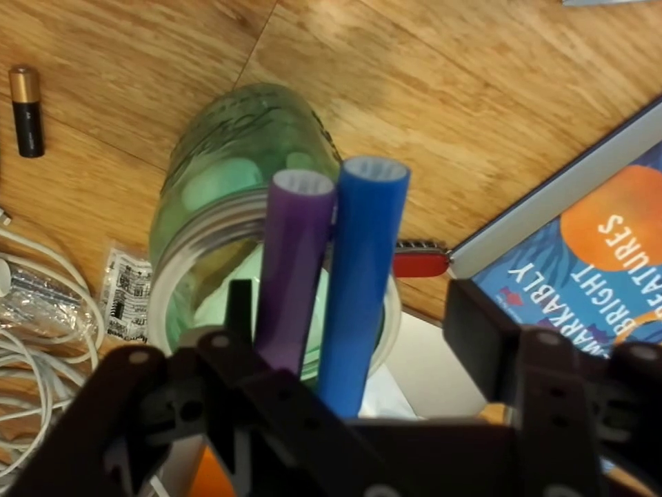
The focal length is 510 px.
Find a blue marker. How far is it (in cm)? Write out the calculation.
Location: (364, 262)
Opposite edges: (330, 281), (386, 292)
Size in pixels = sqrt((386 - 330)^2 + (292 - 281)^2) = 57 px
Real size ≈ 1.6 cm
Depth = focal length * real size / size in pixels = 510 * 1.6 / 57 = 14.3 cm
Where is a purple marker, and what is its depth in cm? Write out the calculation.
Location: (293, 262)
Opposite edges: (261, 266), (320, 276)
Size in pixels = sqrt((320 - 261)^2 + (276 - 266)^2) = 60 px
Real size ≈ 1.6 cm
Depth = focal length * real size / size in pixels = 510 * 1.6 / 60 = 13.6 cm
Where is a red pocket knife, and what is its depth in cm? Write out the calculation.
Location: (422, 262)
Opposite edges: (421, 240), (421, 277)
Size in pixels = 277 - 240 = 37 px
Real size ≈ 2.5 cm
Depth = focal length * real size / size in pixels = 510 * 2.5 / 37 = 34.5 cm
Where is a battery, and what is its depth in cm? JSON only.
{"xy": [27, 113], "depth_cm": 28.2}
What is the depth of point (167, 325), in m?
0.170
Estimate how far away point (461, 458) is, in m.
0.087
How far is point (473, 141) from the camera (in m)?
0.313
